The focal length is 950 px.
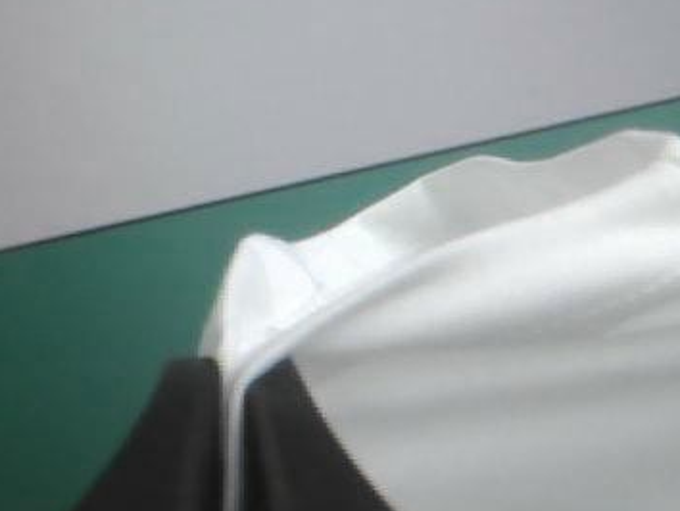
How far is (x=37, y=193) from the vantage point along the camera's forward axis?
1.214ft

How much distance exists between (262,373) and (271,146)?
0.29 metres

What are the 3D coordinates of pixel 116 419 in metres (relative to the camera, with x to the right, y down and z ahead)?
(-0.077, 0.057, 0.326)

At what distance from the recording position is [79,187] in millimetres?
373

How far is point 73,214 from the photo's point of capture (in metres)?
0.37

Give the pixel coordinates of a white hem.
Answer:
[485, 317]

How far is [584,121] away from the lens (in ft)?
1.36

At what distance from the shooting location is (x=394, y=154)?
15.54 inches

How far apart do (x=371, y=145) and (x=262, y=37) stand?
7.4 cm

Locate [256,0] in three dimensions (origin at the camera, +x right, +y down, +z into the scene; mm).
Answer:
(-38, -117, 428)

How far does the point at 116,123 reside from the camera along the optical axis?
0.39m

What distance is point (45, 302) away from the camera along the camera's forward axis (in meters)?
0.35

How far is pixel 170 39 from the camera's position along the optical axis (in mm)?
414

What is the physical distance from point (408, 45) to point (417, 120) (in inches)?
1.64

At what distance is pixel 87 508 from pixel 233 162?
0.31 metres
